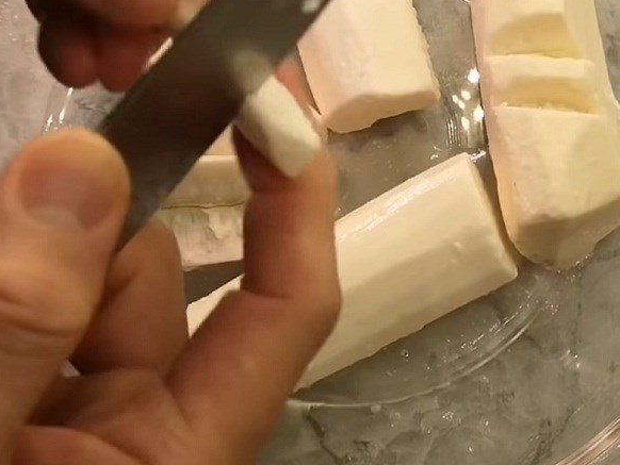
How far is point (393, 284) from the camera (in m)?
0.275
